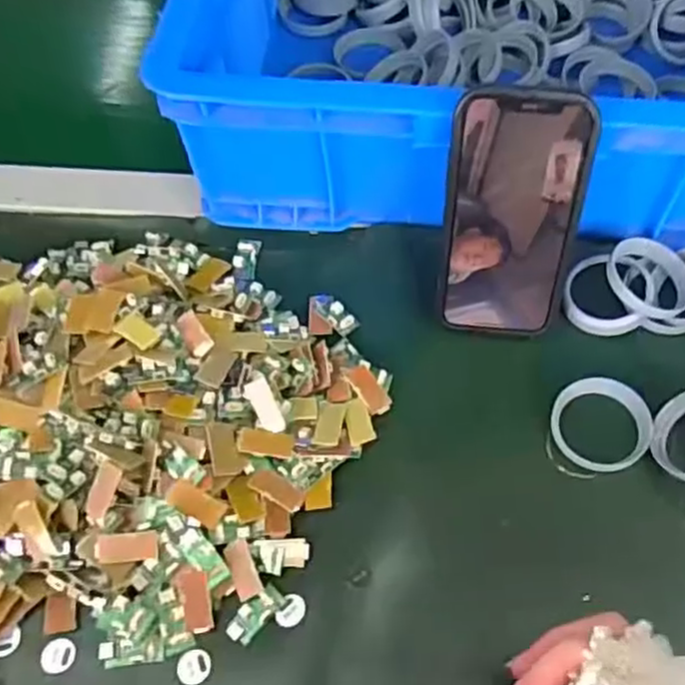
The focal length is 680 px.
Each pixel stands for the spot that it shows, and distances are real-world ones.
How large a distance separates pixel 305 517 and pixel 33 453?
155 mm

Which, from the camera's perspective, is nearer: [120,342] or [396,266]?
[120,342]

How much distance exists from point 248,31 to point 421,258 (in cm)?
23.0

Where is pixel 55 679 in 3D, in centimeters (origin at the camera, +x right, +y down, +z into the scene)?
(-14.6, 17.3, 35.4)

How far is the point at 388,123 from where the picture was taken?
0.404m

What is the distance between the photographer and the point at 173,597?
365mm

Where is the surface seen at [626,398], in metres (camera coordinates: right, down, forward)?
(0.174, 0.034, 0.403)

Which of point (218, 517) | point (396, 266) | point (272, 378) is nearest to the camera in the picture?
point (218, 517)

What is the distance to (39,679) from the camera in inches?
13.97

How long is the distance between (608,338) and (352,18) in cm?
37.7

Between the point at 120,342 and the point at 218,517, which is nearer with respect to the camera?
the point at 218,517

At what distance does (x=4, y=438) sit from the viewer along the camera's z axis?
0.407 m

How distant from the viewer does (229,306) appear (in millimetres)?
454

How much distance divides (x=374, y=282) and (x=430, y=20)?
0.237 m

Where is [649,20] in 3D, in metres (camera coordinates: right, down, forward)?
(0.259, -0.270, 0.573)

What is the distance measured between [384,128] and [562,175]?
105 millimetres

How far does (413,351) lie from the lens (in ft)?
1.440

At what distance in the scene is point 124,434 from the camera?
1.287 feet

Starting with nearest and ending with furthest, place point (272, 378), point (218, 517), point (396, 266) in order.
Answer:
point (218, 517) → point (272, 378) → point (396, 266)

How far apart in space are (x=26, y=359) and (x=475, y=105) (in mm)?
297

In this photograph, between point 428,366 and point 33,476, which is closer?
point 33,476

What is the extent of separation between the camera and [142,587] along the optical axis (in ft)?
1.196

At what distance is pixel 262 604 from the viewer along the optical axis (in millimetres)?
359
